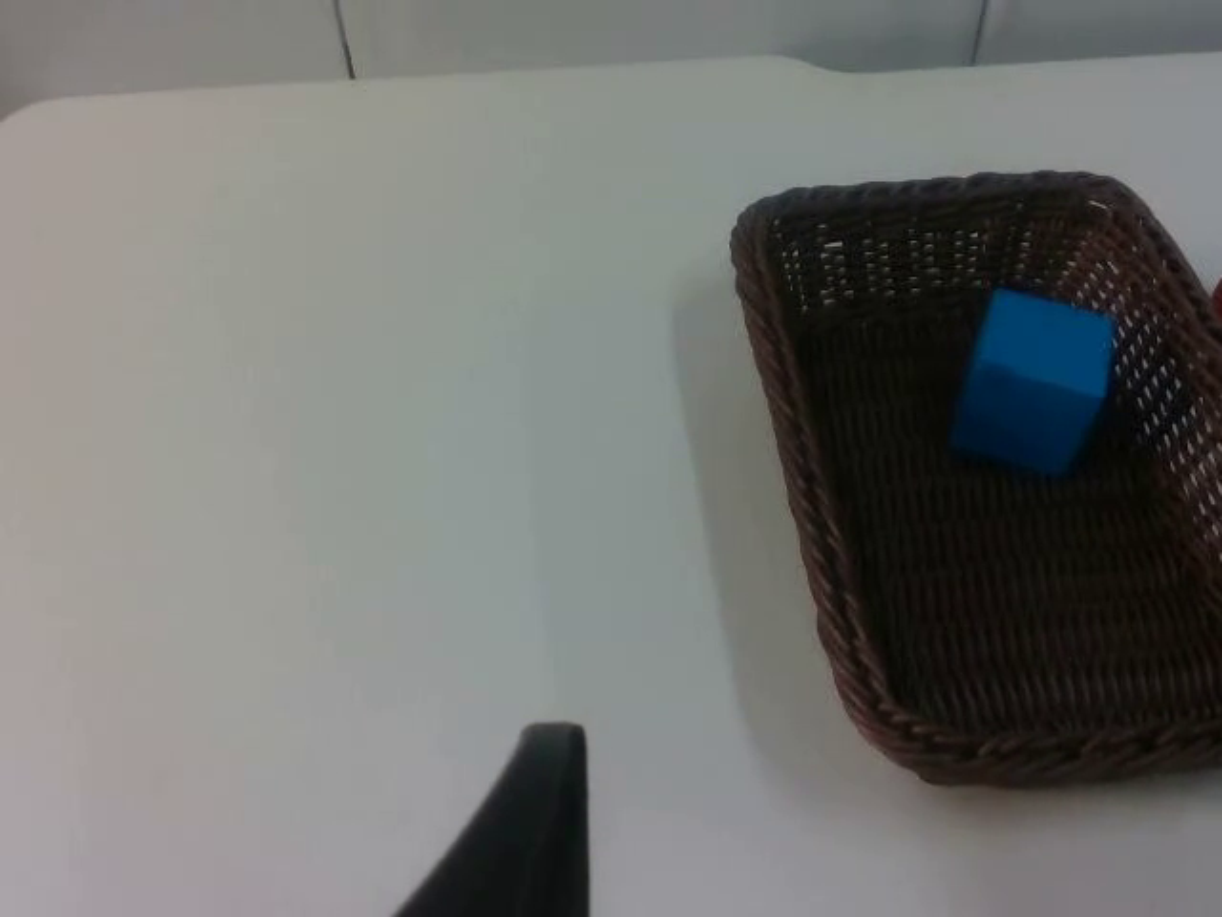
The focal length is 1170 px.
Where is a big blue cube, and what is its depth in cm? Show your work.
Position in the image: (1032, 379)
Endpoints: (1012, 466), (1059, 305)
Apparent size = sqrt((1059 - 1012)^2 + (466 - 305)^2) = 168 px
Real size ≈ 6.9 cm
Distance = focal length * real size / apparent size = 1170 * 6.9 / 168 = 48.1 cm
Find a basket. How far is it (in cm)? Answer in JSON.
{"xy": [810, 533], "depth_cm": 41.2}
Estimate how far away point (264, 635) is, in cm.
47.4
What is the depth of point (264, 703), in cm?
45.3
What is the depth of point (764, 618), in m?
0.47
